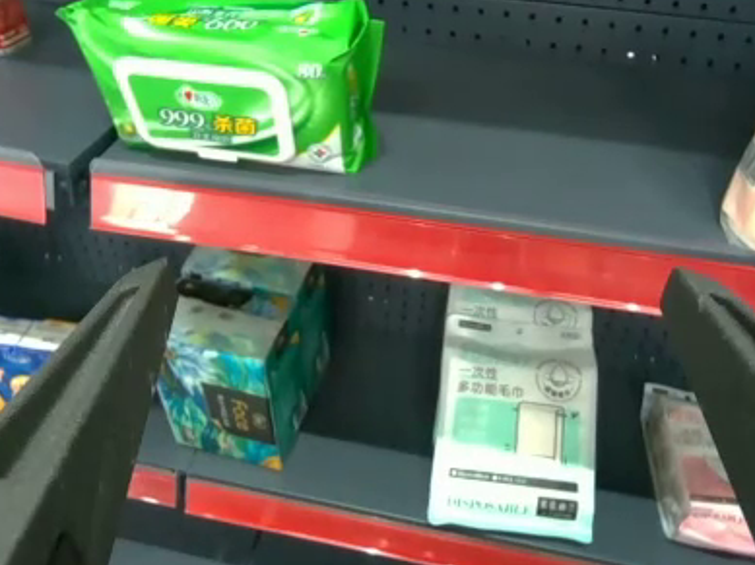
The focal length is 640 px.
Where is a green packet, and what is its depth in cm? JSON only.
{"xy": [235, 74], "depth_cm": 37.7}
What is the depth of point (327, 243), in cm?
41.6
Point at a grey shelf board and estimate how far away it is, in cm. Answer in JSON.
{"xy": [12, 109], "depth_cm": 46.9}
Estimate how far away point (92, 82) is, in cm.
50.8
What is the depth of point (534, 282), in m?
0.406
